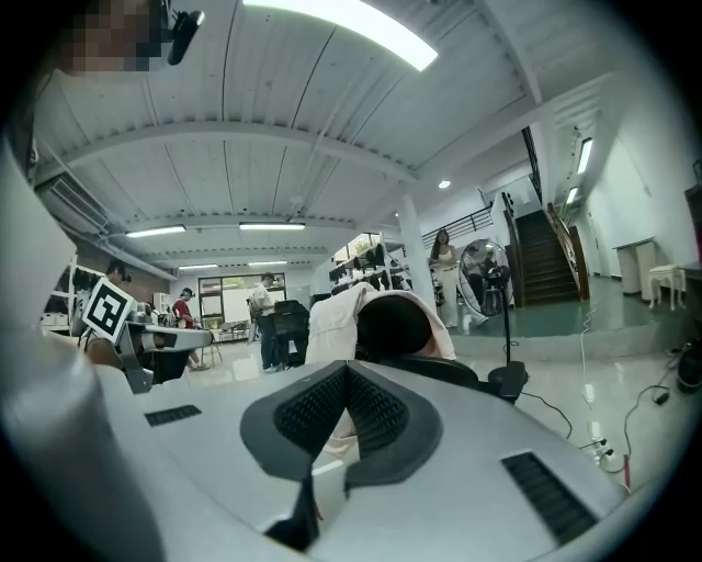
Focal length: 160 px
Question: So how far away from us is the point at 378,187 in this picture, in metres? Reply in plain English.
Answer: The point at 378,187 sits 2.69 metres from the camera.

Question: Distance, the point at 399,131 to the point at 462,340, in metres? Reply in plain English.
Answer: The straight-line distance between the point at 399,131 and the point at 462,340 is 2.99 metres.

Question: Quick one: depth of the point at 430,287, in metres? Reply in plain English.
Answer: The depth of the point at 430,287 is 2.45 metres.

